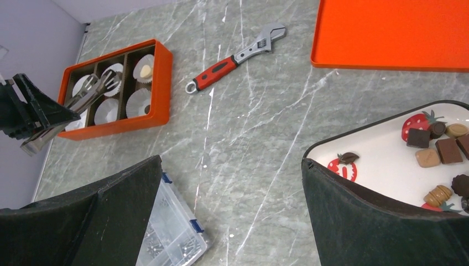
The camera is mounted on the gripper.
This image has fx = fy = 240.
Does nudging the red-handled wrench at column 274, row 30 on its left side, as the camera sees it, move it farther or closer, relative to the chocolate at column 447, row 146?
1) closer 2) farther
1) closer
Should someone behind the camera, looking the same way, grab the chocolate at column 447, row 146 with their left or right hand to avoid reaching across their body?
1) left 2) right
2) right
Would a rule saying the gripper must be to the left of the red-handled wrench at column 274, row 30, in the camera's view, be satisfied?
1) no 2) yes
2) yes
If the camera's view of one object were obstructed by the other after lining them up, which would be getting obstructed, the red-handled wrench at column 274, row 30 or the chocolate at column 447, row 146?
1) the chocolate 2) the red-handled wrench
2) the red-handled wrench
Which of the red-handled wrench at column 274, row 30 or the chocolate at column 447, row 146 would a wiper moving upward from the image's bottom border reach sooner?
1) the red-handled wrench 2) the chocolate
2) the chocolate
